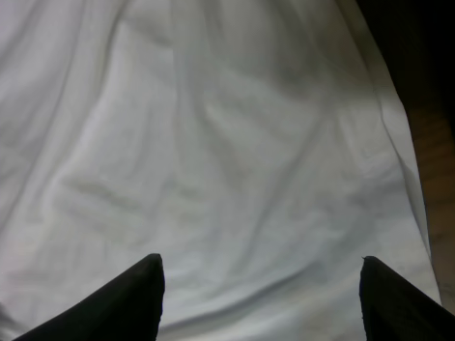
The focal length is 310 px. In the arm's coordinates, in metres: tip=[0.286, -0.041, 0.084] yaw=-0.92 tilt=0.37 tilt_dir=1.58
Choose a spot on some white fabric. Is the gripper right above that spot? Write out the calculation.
White fabric: pixel (172, 132)
Spot straight below the gripper: (311, 192)
Gap right in the picture ≈ -0.091 m
Gap up in the picture ≈ 0.032 m
Picture right, in the arm's axes = (cos(yaw), sin(yaw)) = (cos(-0.92), sin(-0.92)) = (0.606, -0.796)
Picture up, in the arm's axes = (-sin(yaw), cos(yaw)) = (0.796, 0.606)
Move = gap right × picture right + gap up × picture up = -0.091 × (0.606, -0.796) + 0.032 × (0.796, 0.606) = (-0.030, 0.092) m
New position = tip + move = (0.286, -0.041) + (-0.030, 0.092) = (0.256, 0.051) m
Length of the move = √((-0.030)² + 0.092²) = 0.097 m
Lined up (within 0.02 m)? 0.097 ≥ 0.02, so no
